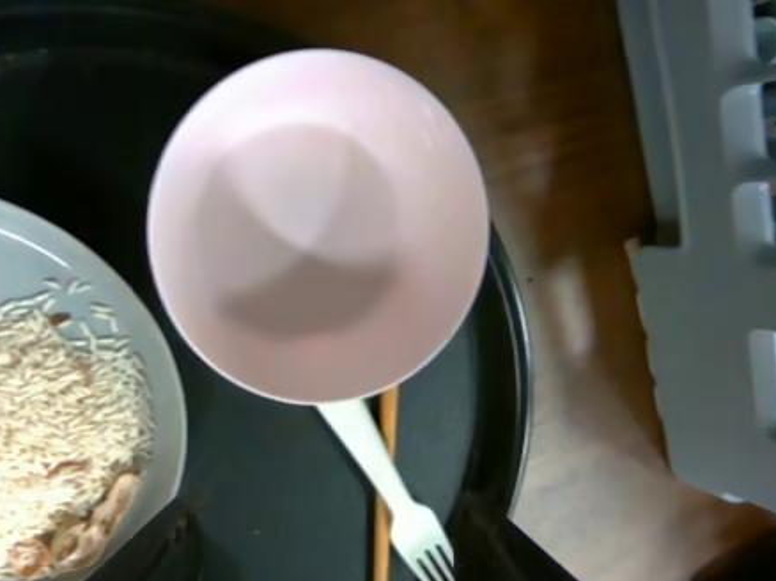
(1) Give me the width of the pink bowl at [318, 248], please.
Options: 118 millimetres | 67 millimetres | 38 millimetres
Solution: 118 millimetres
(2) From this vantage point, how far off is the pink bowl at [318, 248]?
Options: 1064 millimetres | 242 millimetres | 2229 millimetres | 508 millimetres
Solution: 242 millimetres
